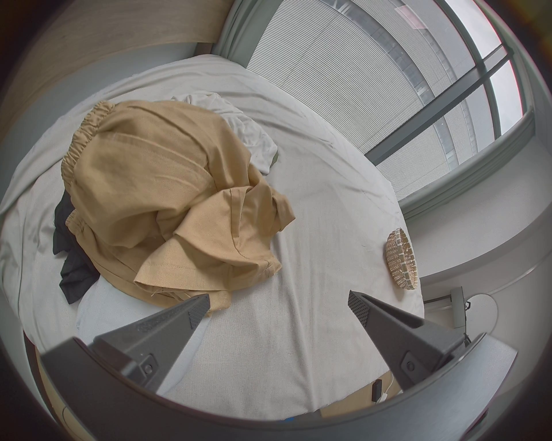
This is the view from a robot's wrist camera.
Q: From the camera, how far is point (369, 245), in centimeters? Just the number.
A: 49
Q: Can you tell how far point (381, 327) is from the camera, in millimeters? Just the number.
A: 54
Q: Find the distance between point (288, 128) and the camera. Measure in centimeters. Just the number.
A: 53
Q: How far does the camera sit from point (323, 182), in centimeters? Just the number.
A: 49
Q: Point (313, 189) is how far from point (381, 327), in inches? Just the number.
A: 16
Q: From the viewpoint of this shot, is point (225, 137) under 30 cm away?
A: Yes
